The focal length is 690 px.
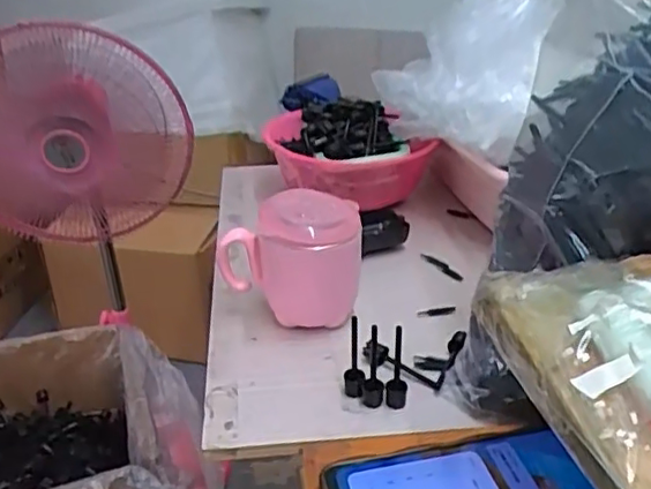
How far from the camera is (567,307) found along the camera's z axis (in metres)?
0.321

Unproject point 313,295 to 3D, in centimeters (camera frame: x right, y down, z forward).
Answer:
(-0.9, 4.0, 54.2)

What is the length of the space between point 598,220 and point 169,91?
72.5 centimetres

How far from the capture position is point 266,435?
1.487ft

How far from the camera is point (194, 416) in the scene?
106.6 cm

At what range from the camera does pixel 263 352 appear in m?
0.540

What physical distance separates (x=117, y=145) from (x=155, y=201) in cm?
20.2

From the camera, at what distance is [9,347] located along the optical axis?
1.000m

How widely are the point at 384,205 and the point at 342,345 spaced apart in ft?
0.836

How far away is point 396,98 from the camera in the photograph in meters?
0.681

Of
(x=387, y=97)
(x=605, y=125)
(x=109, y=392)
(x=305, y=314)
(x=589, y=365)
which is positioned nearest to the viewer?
(x=589, y=365)

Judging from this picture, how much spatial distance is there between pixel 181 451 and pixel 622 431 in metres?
0.853

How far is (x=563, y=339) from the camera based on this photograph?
302 mm

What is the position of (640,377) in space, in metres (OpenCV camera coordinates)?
(0.121, 0.051, 0.268)

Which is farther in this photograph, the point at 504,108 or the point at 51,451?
the point at 51,451

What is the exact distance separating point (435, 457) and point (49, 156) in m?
0.738

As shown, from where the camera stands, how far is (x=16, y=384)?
1.020 metres

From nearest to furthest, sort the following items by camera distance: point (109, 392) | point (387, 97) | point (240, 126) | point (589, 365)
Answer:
1. point (589, 365)
2. point (387, 97)
3. point (109, 392)
4. point (240, 126)

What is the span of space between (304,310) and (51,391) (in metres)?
0.659

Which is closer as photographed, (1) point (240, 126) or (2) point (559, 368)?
(2) point (559, 368)

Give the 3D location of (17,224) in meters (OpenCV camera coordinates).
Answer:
(-0.452, -0.030, 1.022)

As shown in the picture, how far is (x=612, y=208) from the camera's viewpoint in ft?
1.282

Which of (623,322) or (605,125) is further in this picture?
(605,125)
